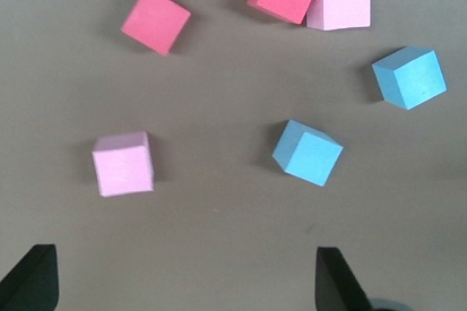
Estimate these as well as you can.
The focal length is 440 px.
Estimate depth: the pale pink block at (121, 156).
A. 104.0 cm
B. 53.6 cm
B

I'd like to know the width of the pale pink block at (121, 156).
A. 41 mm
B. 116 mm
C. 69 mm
C

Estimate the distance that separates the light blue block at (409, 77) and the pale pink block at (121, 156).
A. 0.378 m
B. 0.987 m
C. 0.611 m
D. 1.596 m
A

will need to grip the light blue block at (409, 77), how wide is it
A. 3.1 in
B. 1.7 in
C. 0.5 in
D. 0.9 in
A

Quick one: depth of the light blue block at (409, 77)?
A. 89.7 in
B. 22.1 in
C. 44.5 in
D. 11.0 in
B

